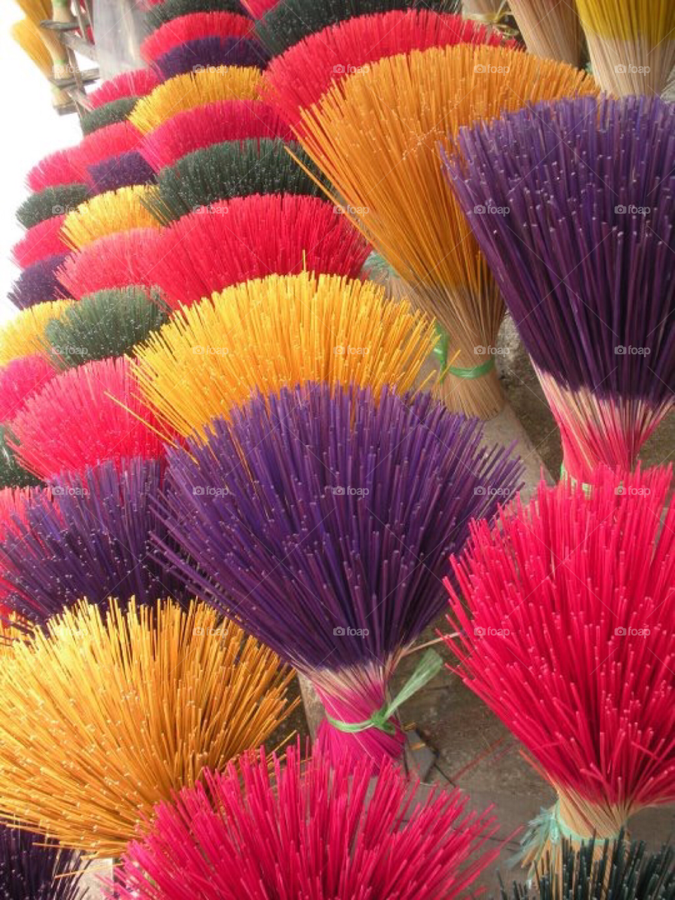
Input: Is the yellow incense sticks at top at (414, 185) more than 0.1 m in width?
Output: yes
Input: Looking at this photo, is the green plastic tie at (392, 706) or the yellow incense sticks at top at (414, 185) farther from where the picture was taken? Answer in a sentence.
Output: Of the green plastic tie at (392, 706) and the yellow incense sticks at top at (414, 185), the one with the larger depth is the yellow incense sticks at top.
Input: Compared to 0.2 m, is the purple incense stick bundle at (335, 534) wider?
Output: yes
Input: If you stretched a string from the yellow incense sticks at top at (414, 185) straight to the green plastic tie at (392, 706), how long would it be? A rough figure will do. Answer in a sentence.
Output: The estimated distance from the green plastic tie at (392, 706) to the yellow incense sticks at top at (414, 185) is 0.6 m.
